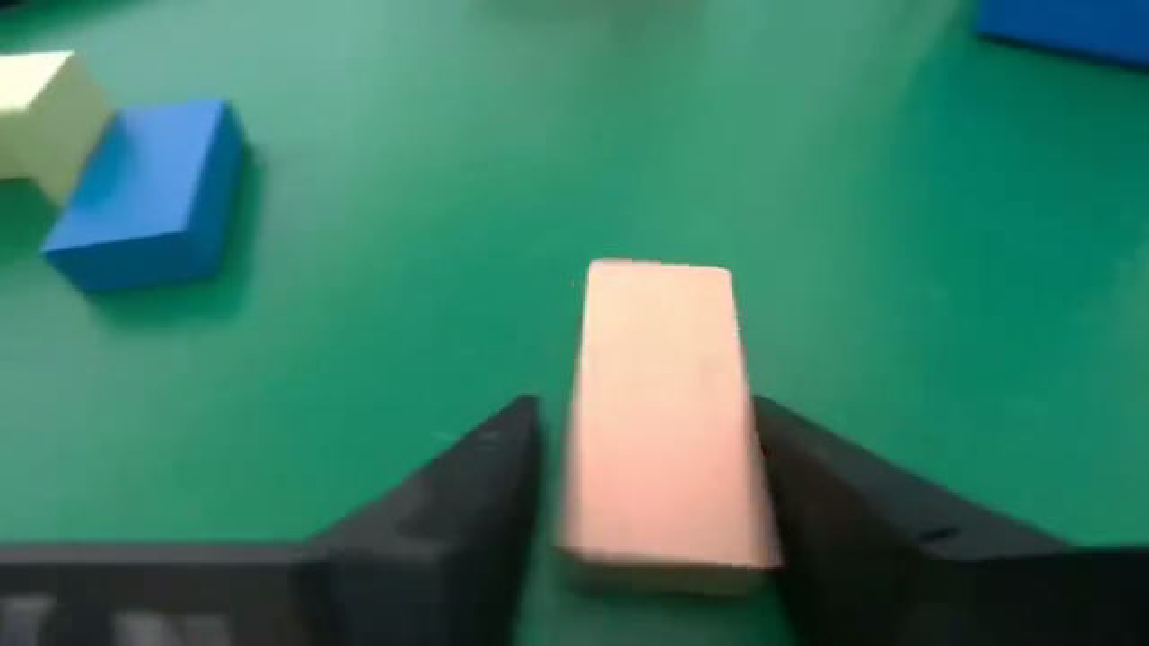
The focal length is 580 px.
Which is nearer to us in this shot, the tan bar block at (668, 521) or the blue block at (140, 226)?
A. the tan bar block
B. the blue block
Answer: A
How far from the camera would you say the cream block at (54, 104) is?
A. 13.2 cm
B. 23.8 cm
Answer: A
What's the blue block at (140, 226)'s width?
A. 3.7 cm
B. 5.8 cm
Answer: A
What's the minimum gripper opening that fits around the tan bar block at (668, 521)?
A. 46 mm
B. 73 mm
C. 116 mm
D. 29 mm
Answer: D
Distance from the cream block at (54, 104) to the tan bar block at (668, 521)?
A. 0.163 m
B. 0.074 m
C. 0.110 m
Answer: A
